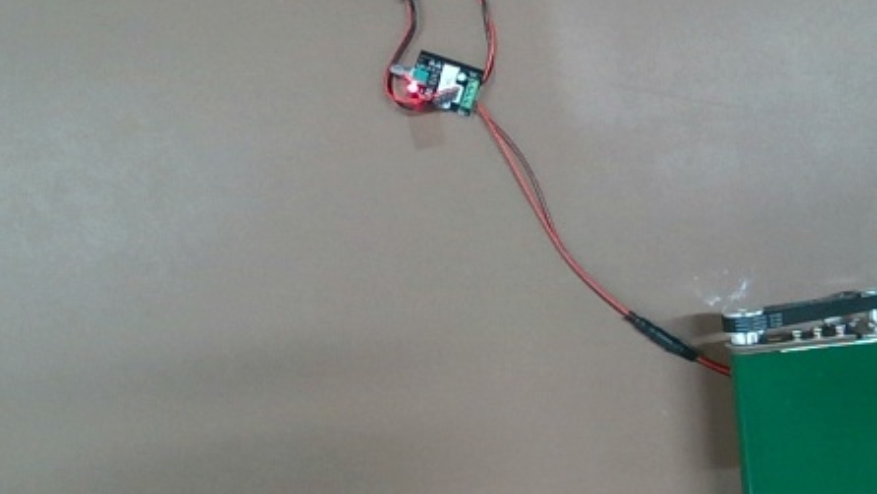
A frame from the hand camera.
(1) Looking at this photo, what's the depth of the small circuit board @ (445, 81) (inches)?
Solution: Roughly 21.6 inches.
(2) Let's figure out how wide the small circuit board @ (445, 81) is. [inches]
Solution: Roughly 1.4 inches.
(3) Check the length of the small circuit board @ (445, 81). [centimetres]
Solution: Roughly 5.1 centimetres.
